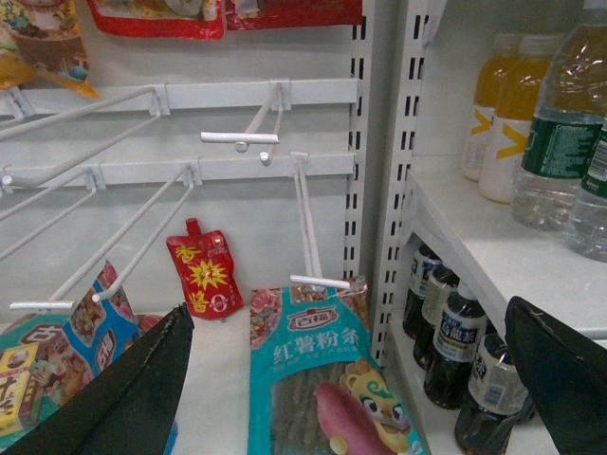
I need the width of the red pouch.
3.5 inches
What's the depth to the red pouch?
24.0 inches
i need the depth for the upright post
23.3 inches
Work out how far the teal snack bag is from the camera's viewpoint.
18.7 inches
